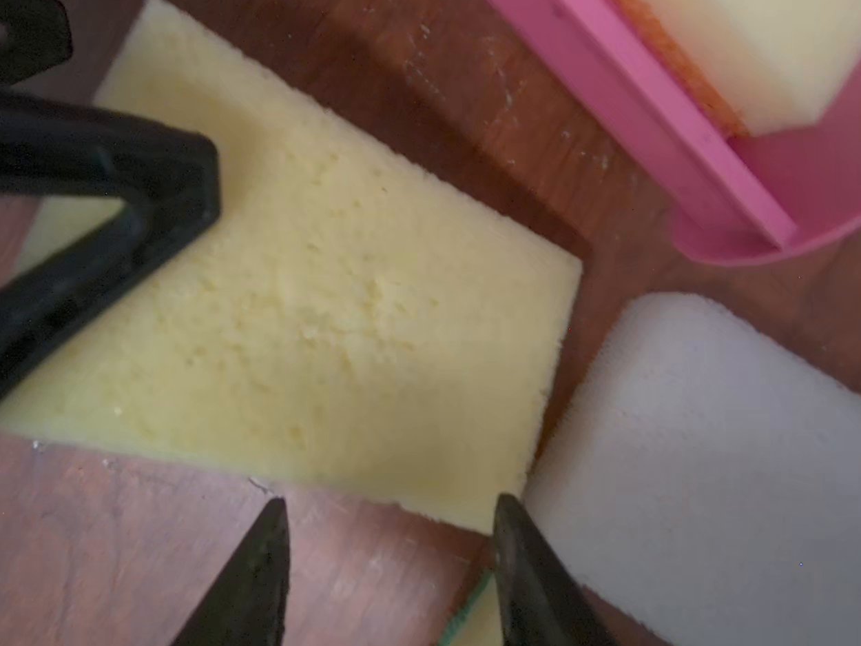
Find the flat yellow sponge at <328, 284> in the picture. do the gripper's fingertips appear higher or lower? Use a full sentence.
The gripper's fingertips are lower in the picture.
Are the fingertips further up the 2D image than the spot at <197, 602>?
Yes.
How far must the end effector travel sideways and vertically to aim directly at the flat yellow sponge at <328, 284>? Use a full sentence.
Before approaching the flat yellow sponge at <328, 284>, the arm must first move 14 mm left and 41 mm up.
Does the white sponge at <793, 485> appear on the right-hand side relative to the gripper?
Yes.
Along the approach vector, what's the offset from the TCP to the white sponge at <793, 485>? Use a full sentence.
The gripper's remaining advance to be level with the white sponge at <793, 485> is 14 mm.
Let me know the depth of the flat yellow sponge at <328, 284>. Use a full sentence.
Relative to the camera, the flat yellow sponge at <328, 284> sits at a depth of 97 mm.
